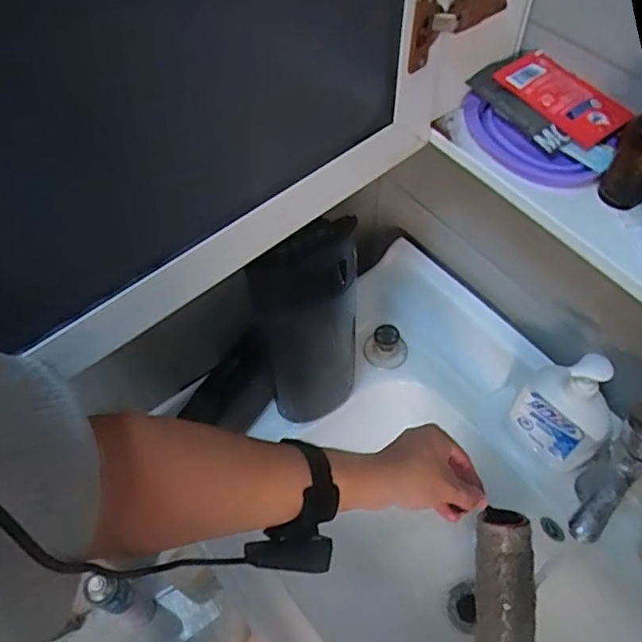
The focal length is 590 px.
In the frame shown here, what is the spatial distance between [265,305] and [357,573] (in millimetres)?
444

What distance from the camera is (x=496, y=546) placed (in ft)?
1.990

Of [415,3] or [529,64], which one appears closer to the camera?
[415,3]

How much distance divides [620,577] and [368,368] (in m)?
0.377

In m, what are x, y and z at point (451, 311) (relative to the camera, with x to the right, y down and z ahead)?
(0.172, -0.013, 0.791)

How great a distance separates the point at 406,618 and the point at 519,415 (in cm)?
29.6

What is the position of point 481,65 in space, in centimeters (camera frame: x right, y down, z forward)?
(14.1, -22.5, 52.6)

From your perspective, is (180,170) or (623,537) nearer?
(180,170)

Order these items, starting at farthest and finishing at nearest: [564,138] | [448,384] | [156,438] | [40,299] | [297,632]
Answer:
[448,384] > [297,632] > [564,138] > [40,299] > [156,438]

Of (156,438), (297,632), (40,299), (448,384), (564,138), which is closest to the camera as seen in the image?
(156,438)

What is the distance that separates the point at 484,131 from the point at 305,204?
0.177 metres

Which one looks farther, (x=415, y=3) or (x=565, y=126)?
(x=565, y=126)

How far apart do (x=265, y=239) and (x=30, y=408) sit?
22.6cm

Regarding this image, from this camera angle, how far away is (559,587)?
28.01 inches

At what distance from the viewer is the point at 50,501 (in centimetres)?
28.3

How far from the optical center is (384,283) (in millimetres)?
830

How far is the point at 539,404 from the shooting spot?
0.694 m

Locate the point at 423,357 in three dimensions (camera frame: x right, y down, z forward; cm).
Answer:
(13.8, 4.9, 80.9)

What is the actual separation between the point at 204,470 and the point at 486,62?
419 millimetres

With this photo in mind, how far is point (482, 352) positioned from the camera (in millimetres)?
778

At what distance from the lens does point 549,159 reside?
1.623 ft

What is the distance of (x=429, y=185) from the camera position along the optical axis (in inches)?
26.94

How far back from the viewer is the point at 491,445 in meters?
0.771
